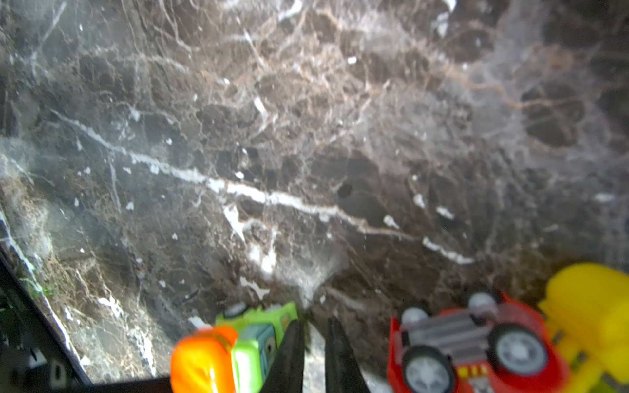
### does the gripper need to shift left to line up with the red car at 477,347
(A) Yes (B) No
(B)

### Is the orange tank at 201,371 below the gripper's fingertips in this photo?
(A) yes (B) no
(A)

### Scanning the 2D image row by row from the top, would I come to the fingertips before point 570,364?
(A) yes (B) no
(A)

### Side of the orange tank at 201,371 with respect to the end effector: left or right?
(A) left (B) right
(A)

